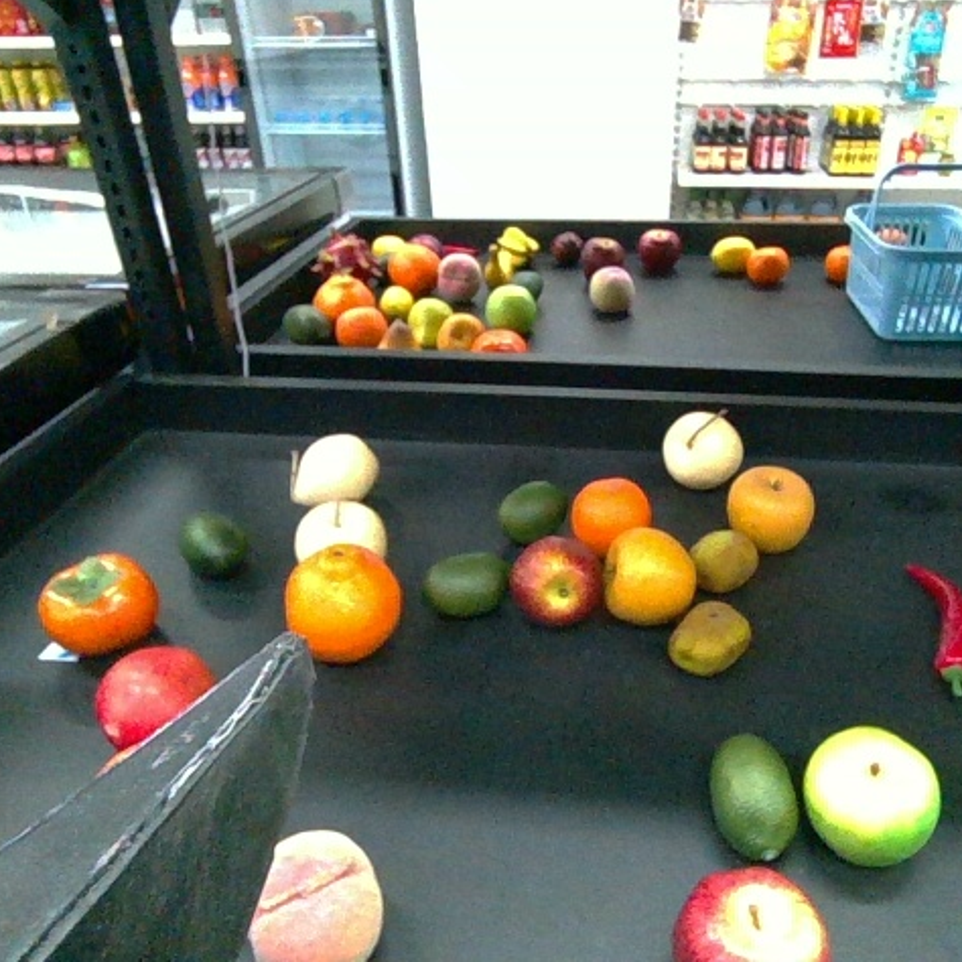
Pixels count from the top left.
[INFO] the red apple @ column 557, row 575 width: 8.2 cm
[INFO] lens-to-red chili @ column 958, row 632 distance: 69.3 cm
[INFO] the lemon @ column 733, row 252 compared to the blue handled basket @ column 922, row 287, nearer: the blue handled basket
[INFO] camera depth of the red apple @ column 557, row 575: 71.1 cm
